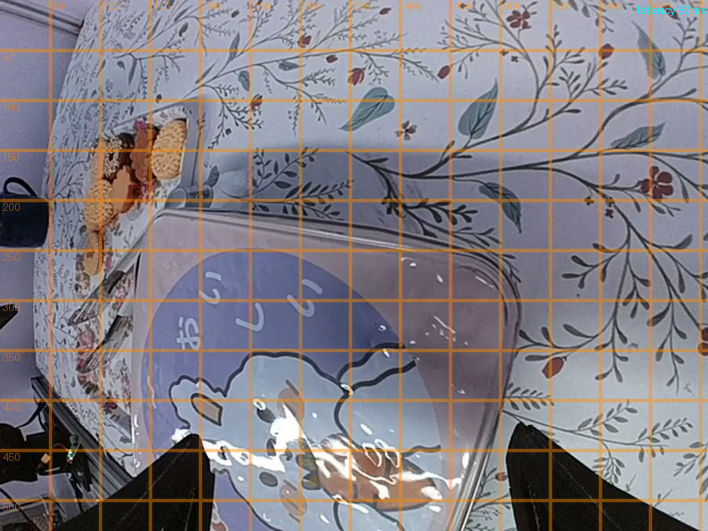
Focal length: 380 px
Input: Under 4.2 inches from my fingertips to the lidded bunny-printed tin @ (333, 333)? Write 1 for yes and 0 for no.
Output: 1
